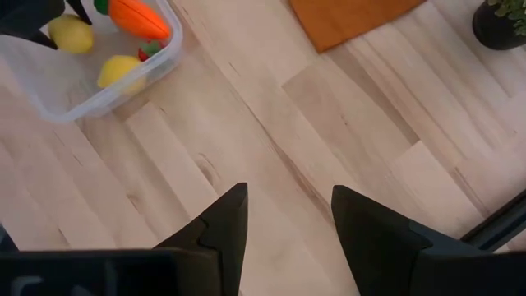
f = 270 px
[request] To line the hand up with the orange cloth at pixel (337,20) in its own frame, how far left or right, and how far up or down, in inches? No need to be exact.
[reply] 3 inches to the right, 4 inches up
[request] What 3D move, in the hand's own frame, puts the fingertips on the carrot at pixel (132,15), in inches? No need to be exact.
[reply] 6 inches to the left, 4 inches up, 9 inches forward
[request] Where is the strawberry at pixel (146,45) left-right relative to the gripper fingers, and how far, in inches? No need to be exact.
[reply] 6 inches to the left
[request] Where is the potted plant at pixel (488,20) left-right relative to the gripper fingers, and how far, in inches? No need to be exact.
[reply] 10 inches to the right
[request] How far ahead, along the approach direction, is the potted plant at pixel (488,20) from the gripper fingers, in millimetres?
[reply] ~235 millimetres
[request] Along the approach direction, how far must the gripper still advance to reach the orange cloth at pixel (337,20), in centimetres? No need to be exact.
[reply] ~26 centimetres
